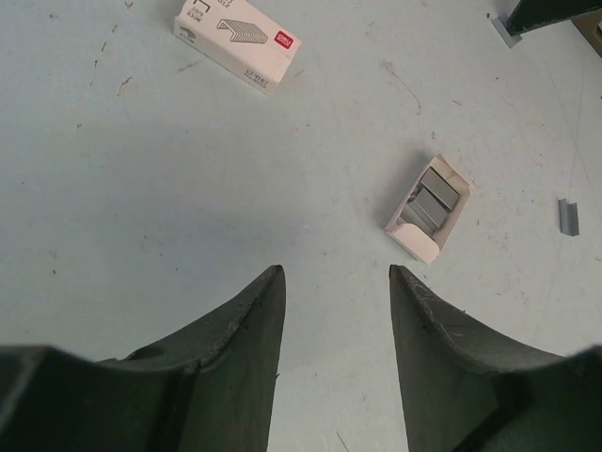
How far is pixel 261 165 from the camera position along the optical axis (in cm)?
20.5

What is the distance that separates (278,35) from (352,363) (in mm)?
168

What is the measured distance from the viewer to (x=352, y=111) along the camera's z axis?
0.23 metres

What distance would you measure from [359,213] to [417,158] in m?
0.06

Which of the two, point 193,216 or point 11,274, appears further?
point 193,216

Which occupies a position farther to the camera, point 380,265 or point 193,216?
point 380,265

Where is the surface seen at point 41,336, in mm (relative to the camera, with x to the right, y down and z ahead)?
(-95, 41, 158)

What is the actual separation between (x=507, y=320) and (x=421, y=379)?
18.7cm

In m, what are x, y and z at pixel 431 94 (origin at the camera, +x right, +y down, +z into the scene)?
(0.087, -0.087, 0.261)

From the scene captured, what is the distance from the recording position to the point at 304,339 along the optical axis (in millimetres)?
192

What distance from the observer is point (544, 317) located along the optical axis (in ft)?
0.83

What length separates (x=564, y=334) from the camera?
0.26 meters

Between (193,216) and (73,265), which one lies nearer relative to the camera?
(73,265)

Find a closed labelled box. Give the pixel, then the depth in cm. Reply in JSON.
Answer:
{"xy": [236, 38], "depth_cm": 19.6}

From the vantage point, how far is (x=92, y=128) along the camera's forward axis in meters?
0.18

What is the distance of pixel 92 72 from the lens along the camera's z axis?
187 mm

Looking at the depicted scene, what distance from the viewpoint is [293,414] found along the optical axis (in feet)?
0.60

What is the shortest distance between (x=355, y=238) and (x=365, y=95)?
8.9 centimetres
